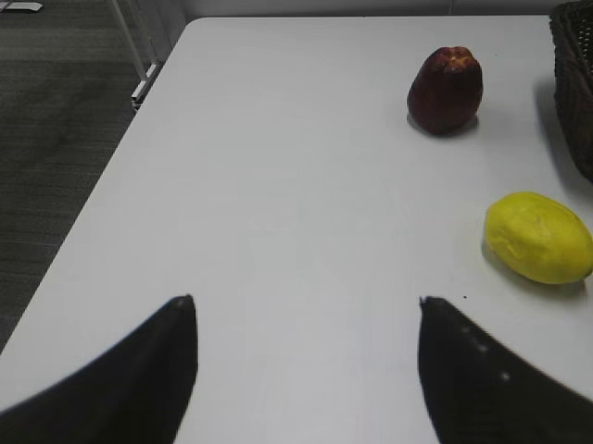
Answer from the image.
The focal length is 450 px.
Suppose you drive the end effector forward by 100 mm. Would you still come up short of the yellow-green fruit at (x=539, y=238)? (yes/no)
yes
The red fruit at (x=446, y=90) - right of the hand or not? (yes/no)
yes
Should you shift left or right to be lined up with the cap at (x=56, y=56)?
I don't see the cap anywhere in the frame.
